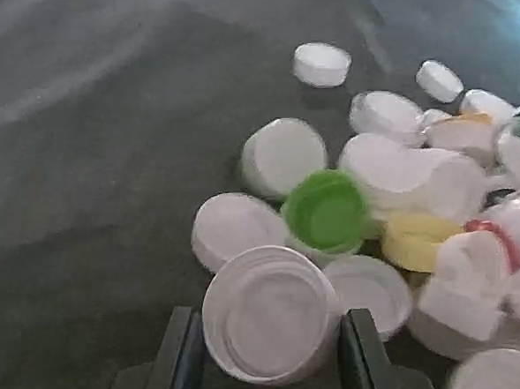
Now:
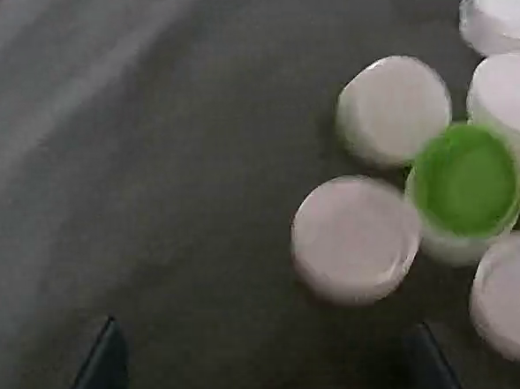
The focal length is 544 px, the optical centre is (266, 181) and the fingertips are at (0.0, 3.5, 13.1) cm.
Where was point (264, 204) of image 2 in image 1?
[176, 202]
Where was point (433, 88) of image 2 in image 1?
[315, 147]
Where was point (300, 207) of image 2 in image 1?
[201, 208]
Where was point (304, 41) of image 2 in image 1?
[229, 97]
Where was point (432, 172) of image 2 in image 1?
[301, 203]
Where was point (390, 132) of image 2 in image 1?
[278, 173]
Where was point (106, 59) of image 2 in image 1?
[72, 74]
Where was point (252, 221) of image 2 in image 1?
[165, 212]
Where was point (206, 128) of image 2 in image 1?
[142, 142]
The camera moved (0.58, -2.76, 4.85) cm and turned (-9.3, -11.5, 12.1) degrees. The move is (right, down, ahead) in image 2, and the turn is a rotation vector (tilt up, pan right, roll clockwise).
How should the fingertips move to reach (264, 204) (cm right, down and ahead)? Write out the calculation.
In image 1: (176, 202)
Lens distortion: small
Corrected for the turn = (176, 202) rotated by (9.3, 11.5, -12.1) degrees = (282, 121)
Disparity in y = 121 - 204 = -83 px
Pixels from centre = 121 - 181 = -60 px
Depth = (focal length · move down - pixels from centre · move ahead) / disparity = (544 · (-2.76) - (-60) · 4.85) / (-83) = (-1501.44 - (-291)) / (-83) = -1210.44 / (-83) = 14.6 cm
Right of the camera = (x - centre x) · depth / focal length = (264 - 266) · 14.6 / 544 = -0.1 cm
Down from the camera = (y - centre y) · depth / focal length = (204 - 181) · 14.6 / 544 = 0.6 cm
Offset = (right, down, depth) - fingertips = (-0.1, 0.6, 14.6) - (0.0, 3.5, 13.1) = (-0.1, -2.9, 1.5) cm
Is that point where the fingertips would close? no
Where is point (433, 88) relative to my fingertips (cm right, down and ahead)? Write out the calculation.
In image 1: (315, 147)
Lens distortion: small
Corrected for the turn = (315, 147) rotated by (9.3, 11.5, -12.1) degrees = (412, 32)
Disparity in y = 32 - 88 = -56 px
Pixels from centre = 32 - 181 = -149 px
Depth = (focal length · move down - pixels from centre · move ahead) / disparity = (544 · (-2.76) - (-149) · 4.85) / (-56) = (-1501.44 - (-722.65)) / (-56) = -778.79 / (-56) = 13.9 cm
Right of the camera ≈ 4.4 cm
Down from the camera ≈ -2.5 cm
Offset = (right, down, depth) - fingertips = (4.4, -2.5, 13.9) - (0.0, 3.5, 13.1) = (4.4, -6.0, 0.8) cm
Is that point where the fingertips would close? no
